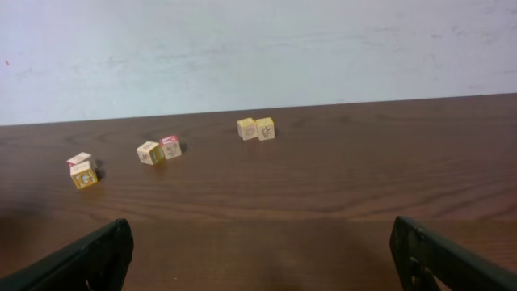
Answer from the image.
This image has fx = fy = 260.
Which vertical line of a 3x3 composition grid lies farther from the tree cube at (149, 150): right or left?
[A] left [B] right
B
After rotating this photo by 360 degrees, is the tree cube at (149, 150) to the left or right of the pale end block at (264, 122)?
[A] right [B] left
B
